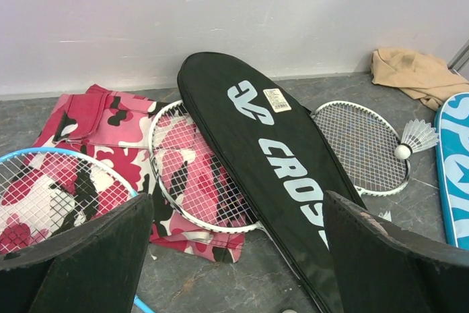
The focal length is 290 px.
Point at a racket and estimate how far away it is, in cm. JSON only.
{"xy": [363, 138], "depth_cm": 57.1}
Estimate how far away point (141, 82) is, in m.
0.569
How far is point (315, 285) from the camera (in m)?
0.332
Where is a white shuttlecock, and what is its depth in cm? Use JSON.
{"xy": [419, 139], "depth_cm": 53.1}
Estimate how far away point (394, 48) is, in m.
0.707
